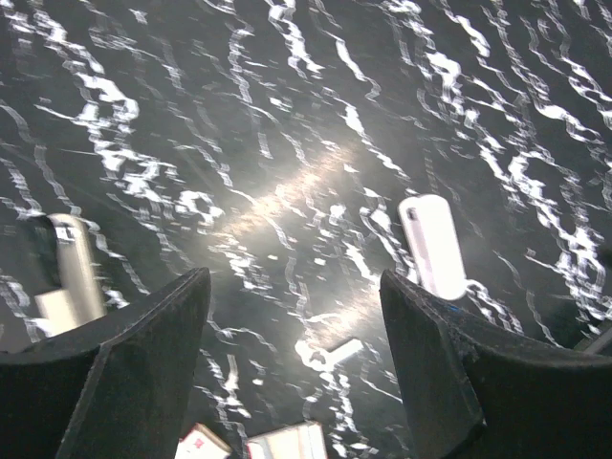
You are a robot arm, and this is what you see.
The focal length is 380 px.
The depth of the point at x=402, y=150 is 407 millimeters.
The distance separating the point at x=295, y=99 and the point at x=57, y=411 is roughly 375 millimeters.
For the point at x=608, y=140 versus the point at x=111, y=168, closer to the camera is the point at x=111, y=168.
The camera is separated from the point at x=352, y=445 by 384 millimeters.
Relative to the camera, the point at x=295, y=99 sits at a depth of 395 millimeters.
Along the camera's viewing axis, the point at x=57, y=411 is 63 millimeters out.
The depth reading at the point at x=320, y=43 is 402 millimeters.
